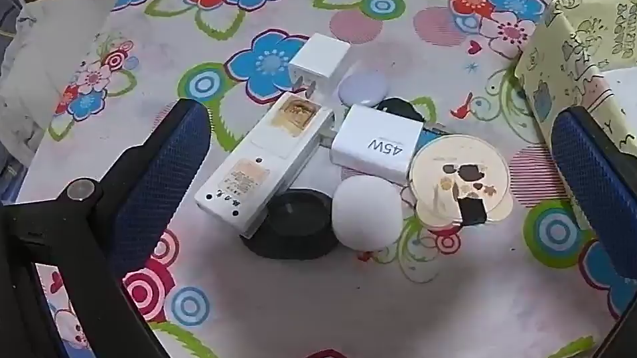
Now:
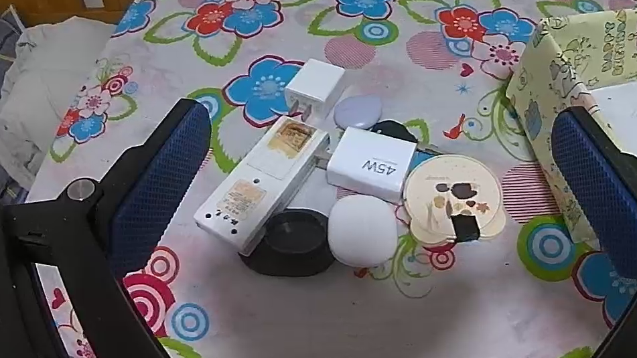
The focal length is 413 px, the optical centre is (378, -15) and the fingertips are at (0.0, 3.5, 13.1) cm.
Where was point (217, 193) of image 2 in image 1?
[218, 172]
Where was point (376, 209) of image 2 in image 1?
[381, 191]
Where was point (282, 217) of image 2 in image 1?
[285, 197]
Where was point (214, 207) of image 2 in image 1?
[215, 187]
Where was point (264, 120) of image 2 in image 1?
[267, 96]
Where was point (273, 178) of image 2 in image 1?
[276, 157]
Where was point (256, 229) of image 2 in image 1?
[258, 211]
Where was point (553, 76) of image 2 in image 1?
[565, 57]
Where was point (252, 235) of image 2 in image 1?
[254, 217]
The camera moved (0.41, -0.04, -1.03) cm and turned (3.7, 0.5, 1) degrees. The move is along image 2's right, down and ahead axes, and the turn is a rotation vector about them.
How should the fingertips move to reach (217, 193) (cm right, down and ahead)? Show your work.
In image 1: (218, 172)
Lens distortion: too large to triangulate
Depth ~ 24.6 cm
Right of the camera ~ -11.3 cm
Down from the camera ~ 14.5 cm
From the fingertips = (right, down, depth) - fingertips = (-11.3, 14.5, 24.6) - (0.0, 3.5, 13.1) = (-11.3, 11.0, 11.5) cm
If I closed now, would that point be between the fingertips? no
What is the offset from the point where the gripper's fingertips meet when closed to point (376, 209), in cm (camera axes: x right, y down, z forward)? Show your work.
In image 1: (381, 191)
Lens distortion: too large to triangulate
Depth ~ 25.0 cm
Right of the camera ~ -0.1 cm
Down from the camera ~ 15.2 cm
From the fingertips = (right, down, depth) - fingertips = (-0.1, 15.2, 25.0) - (0.0, 3.5, 13.1) = (-0.1, 11.7, 11.9) cm
If I closed now, would that point be between the fingertips? no
